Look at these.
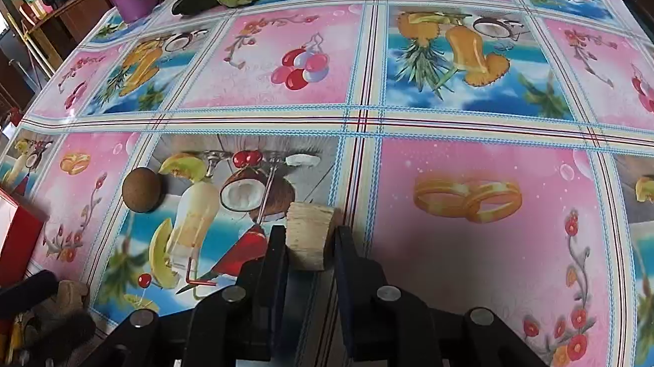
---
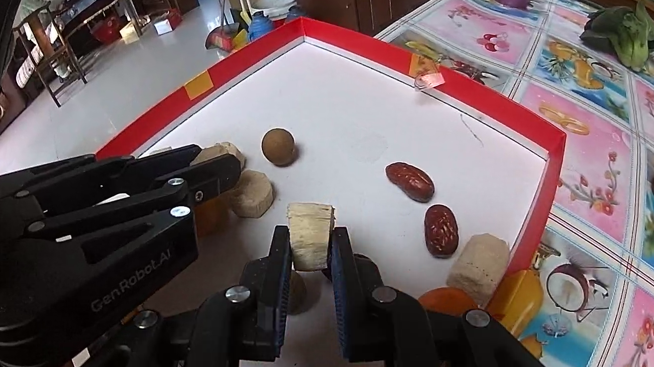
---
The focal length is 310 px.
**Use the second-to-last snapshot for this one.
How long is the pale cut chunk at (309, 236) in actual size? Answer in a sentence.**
The span of the pale cut chunk at (309, 236) along its longest direction is 2.7 centimetres.

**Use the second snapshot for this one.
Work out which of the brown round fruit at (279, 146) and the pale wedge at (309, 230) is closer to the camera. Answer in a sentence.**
Of the brown round fruit at (279, 146) and the pale wedge at (309, 230), the shallower in depth is the pale wedge.

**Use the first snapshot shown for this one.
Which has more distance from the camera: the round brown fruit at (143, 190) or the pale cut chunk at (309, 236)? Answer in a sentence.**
Out of the pale cut chunk at (309, 236) and the round brown fruit at (143, 190), the one further from the camera is the round brown fruit.

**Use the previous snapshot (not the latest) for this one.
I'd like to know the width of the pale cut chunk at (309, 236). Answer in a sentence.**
To grasp the pale cut chunk at (309, 236), the gripper must open about 1.6 centimetres.

